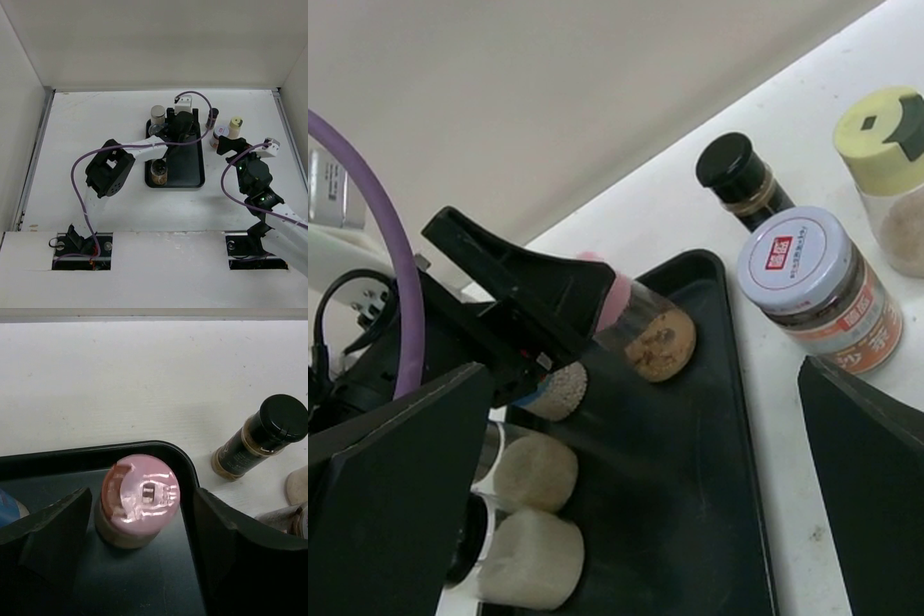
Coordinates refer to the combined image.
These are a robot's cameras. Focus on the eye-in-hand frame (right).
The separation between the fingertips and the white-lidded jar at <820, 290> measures 15cm.
